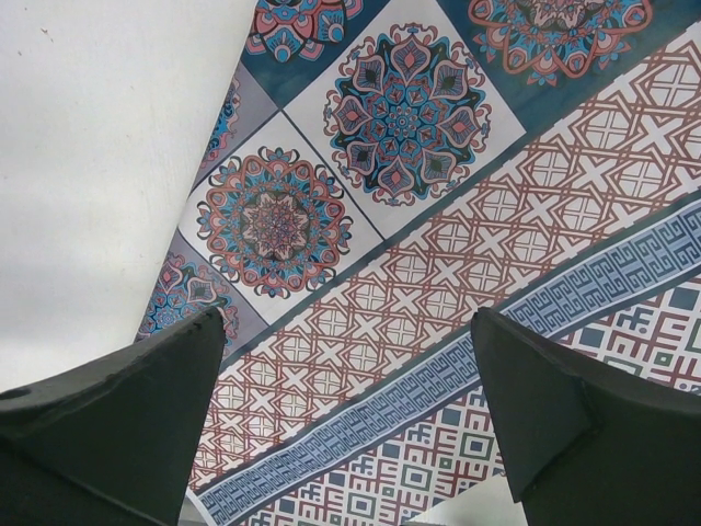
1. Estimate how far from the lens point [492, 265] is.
approx. 30.8cm
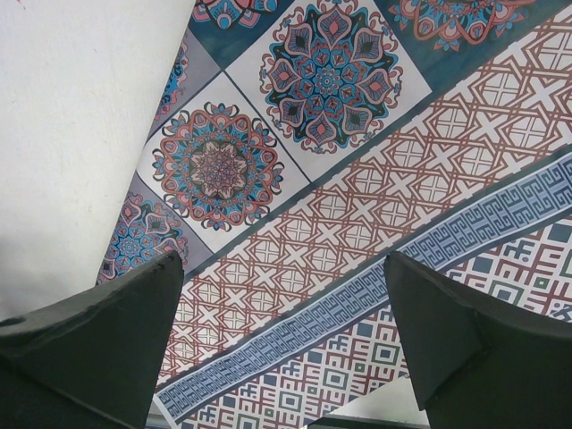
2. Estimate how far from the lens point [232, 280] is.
approx. 34.2cm
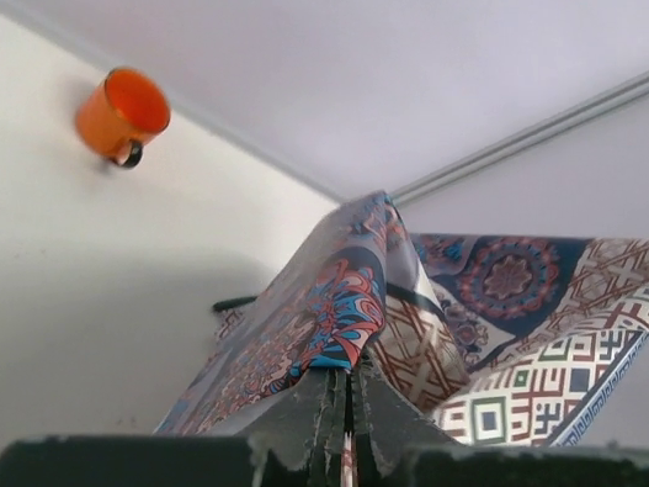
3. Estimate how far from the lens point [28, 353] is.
approx. 50.3cm
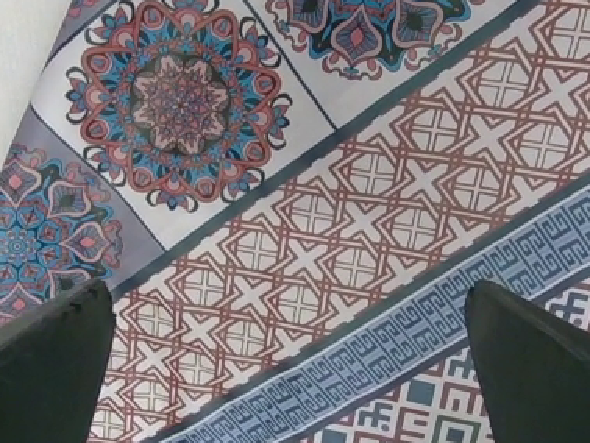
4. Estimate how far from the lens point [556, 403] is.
approx. 10.2cm
